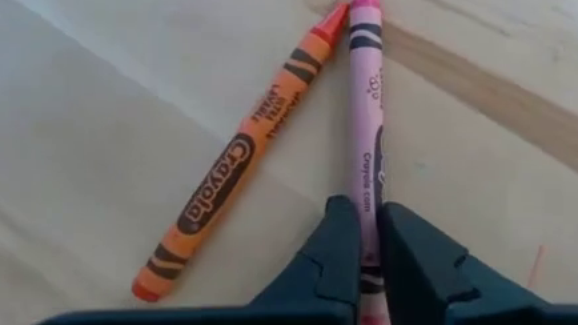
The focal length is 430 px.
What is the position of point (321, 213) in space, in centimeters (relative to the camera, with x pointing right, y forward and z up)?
(0.9, 11.0, -1.3)

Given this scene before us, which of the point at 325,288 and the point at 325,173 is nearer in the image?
the point at 325,288

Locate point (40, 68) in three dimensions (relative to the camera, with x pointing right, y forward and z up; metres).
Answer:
(-0.069, 0.127, 0.026)

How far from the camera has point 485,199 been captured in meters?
0.10

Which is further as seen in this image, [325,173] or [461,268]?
[325,173]

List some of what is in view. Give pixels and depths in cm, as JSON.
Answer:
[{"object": "orange crayon", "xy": [237, 164], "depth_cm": 11.0}, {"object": "pink crayon", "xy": [365, 92], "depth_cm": 10.4}]

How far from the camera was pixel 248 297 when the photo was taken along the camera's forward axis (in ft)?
0.37

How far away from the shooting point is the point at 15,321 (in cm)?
12.2

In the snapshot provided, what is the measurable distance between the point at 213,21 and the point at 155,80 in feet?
0.07

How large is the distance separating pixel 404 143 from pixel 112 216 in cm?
7.9

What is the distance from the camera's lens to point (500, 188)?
0.338 feet

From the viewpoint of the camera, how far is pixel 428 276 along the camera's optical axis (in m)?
0.07

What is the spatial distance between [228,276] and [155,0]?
7.8cm

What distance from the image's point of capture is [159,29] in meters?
0.12

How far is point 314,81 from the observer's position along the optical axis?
113 millimetres

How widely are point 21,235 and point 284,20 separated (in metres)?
0.09

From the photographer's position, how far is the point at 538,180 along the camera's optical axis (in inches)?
3.99

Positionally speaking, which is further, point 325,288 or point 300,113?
point 300,113
